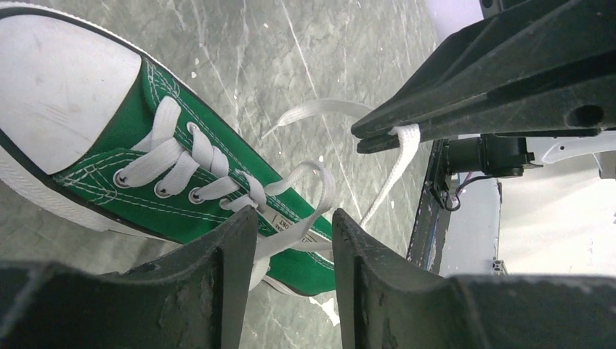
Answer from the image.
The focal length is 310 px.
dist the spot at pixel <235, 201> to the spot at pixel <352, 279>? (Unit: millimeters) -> Looks like 85mm.
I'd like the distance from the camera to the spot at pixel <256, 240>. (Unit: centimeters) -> About 16.5cm.
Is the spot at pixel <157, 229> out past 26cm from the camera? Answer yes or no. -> No.
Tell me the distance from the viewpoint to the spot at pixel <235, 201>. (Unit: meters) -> Maybe 0.163m.
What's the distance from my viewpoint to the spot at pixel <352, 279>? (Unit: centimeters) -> Depth: 9.8cm.
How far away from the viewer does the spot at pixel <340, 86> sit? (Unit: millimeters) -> Depth: 352mm.
